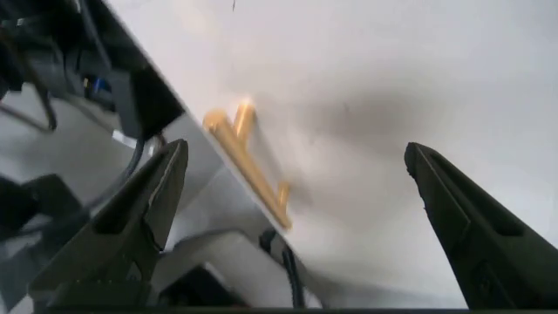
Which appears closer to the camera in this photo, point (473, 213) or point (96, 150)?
point (473, 213)

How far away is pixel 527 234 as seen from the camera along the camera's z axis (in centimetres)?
7.2

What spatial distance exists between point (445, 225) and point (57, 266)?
108 millimetres

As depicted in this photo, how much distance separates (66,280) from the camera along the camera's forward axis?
0.06 meters

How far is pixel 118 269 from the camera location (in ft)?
0.22

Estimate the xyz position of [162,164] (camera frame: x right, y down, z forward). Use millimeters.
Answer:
(-41, 3, 100)

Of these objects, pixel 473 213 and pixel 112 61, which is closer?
pixel 473 213

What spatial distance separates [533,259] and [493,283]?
11mm

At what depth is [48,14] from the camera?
0.19 meters

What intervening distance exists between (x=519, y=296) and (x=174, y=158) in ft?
0.35

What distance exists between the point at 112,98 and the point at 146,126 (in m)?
0.03

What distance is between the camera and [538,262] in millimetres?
64

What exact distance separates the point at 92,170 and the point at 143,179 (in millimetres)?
686

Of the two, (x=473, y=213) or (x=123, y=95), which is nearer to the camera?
(x=473, y=213)

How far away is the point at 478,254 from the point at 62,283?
101 millimetres

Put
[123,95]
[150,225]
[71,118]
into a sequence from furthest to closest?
[71,118]
[123,95]
[150,225]

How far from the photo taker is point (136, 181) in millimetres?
90

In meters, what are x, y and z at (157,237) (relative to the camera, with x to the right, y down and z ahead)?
(-0.037, 0.025, 0.087)

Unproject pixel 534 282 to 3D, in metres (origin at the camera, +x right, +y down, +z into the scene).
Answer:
(0.055, 0.027, 0.060)

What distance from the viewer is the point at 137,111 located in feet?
0.58

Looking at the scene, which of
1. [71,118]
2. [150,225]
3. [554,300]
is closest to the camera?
[554,300]

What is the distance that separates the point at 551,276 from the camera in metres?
0.06

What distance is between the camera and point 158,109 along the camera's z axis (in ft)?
0.62
